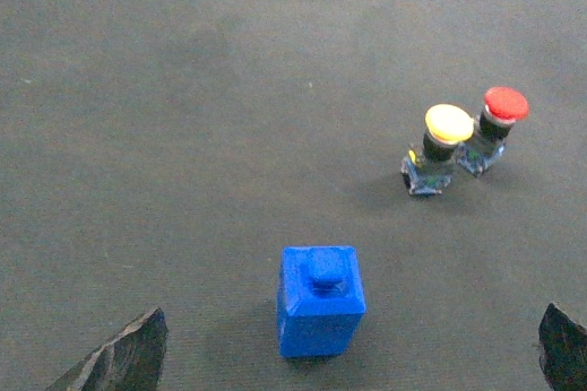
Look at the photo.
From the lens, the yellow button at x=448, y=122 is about 37.0 cm away.
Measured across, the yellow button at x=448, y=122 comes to 3.8 cm.
